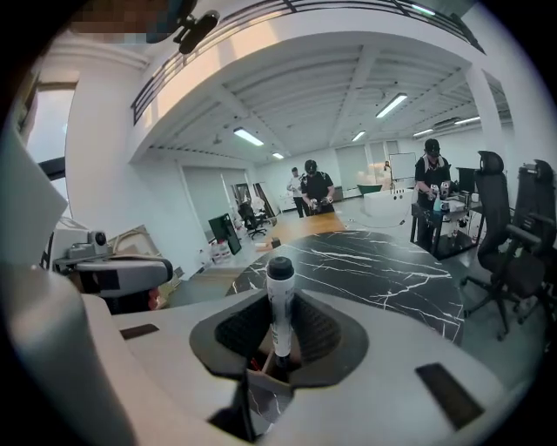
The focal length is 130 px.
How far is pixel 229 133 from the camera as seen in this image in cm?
262.7

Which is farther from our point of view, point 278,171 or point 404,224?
point 278,171

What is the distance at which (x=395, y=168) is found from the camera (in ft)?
11.532

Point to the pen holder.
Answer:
[262,361]

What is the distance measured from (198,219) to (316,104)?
3.795 meters

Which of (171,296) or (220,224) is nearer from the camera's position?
(171,296)

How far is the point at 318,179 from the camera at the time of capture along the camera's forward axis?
1964 millimetres

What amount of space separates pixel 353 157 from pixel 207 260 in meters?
6.251

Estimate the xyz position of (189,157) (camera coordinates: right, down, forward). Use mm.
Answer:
(-2368, -1690, 2761)

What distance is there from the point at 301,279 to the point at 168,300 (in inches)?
96.89

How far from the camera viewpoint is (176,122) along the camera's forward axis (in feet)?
4.978

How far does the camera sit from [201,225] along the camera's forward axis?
305.5cm

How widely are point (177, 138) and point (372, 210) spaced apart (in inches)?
196.44

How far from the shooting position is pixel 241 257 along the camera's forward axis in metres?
3.060

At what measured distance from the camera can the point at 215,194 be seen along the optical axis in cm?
367.8

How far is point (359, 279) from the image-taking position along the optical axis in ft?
1.229

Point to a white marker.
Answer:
(278, 307)

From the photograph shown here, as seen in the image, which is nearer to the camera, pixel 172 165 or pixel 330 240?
pixel 330 240

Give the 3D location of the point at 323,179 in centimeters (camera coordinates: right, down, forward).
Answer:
(65.4, -67.6, 195.2)
